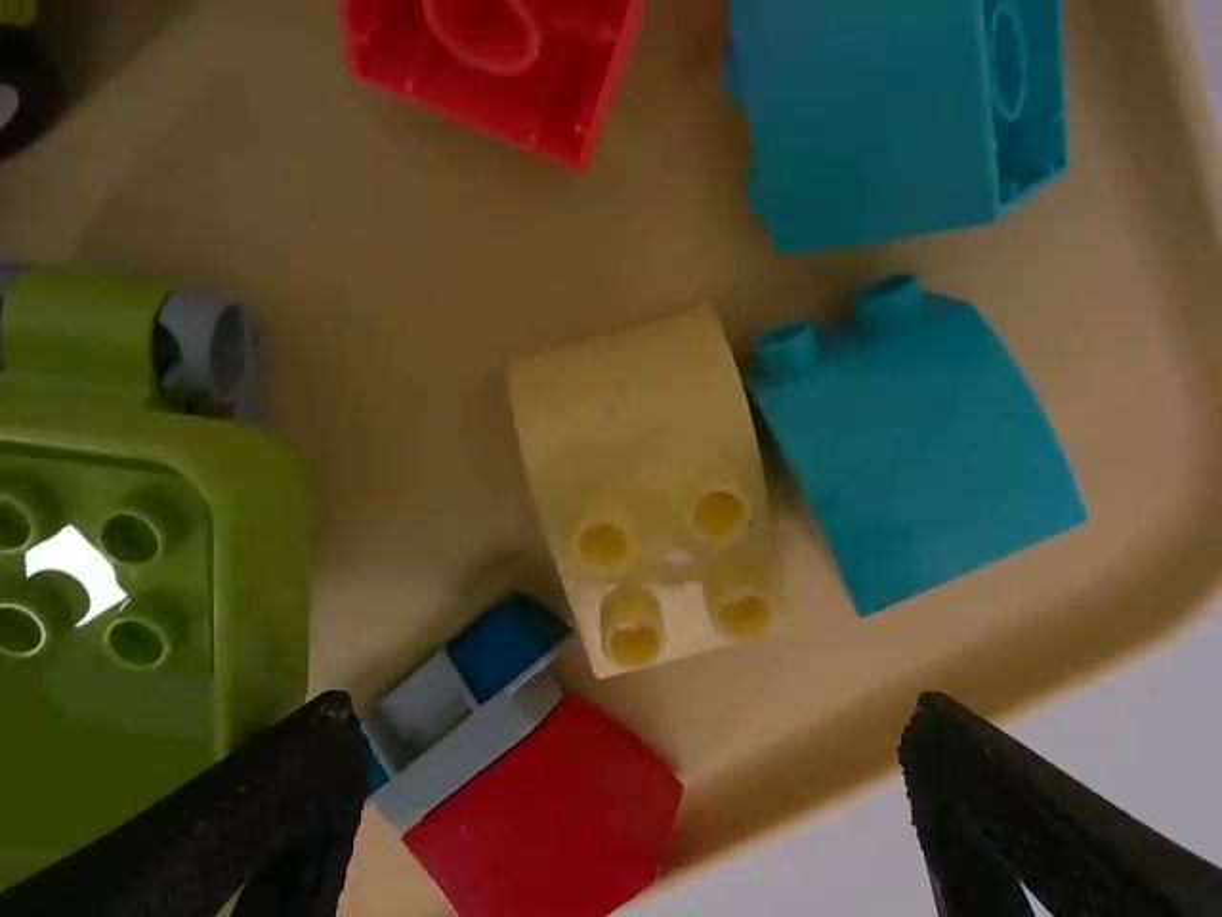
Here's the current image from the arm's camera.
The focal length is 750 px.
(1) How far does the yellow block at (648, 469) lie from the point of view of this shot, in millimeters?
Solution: 104 mm
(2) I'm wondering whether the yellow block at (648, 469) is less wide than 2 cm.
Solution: no
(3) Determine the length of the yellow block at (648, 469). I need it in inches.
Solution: 1.9 in
